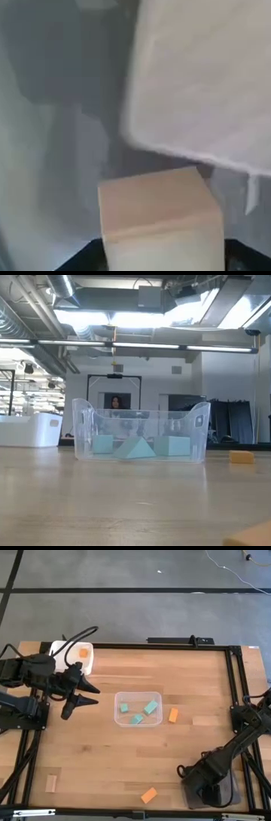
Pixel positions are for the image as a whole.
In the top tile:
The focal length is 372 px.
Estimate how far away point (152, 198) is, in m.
0.103
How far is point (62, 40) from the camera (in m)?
0.117
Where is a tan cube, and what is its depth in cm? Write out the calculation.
Position in the image: (157, 240)
Edge pixels: (104, 251), (223, 230)
Size in the image = √((223 - 104)² + (251 - 230)²) = 121 px
Real size ≈ 3.0 cm
Depth = focal length · real size / size in the image = 372 · 3.0 / 121 = 9.2 cm
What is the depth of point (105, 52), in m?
0.115
